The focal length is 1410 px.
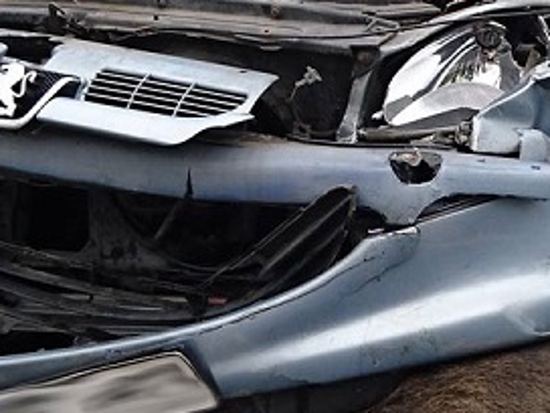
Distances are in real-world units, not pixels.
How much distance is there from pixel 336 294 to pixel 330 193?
19 centimetres

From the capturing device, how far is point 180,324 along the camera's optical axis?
111 inches

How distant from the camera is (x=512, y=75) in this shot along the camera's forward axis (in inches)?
117

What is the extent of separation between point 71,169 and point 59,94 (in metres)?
0.15

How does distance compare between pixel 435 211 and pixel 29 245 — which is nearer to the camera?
pixel 435 211

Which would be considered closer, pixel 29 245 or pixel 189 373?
pixel 189 373

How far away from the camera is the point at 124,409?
2.71m

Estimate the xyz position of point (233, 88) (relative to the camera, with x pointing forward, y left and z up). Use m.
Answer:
(2.81, 0.08, 0.24)

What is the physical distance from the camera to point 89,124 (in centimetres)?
270

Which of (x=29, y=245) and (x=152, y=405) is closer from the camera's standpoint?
(x=152, y=405)

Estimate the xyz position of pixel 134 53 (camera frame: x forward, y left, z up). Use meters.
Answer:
(2.94, 0.29, 0.32)

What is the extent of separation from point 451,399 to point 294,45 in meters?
0.80

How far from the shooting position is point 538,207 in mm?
2731

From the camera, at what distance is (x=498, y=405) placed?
8.99 ft

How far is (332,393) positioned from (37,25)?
1123mm

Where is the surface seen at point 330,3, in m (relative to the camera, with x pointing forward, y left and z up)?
(3.27, -0.13, 0.47)

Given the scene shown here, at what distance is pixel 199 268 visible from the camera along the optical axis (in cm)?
294

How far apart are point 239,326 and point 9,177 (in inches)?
22.7

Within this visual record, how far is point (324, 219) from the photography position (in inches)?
105

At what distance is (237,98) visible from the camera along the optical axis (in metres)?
2.78

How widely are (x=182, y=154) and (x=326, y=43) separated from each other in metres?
0.45
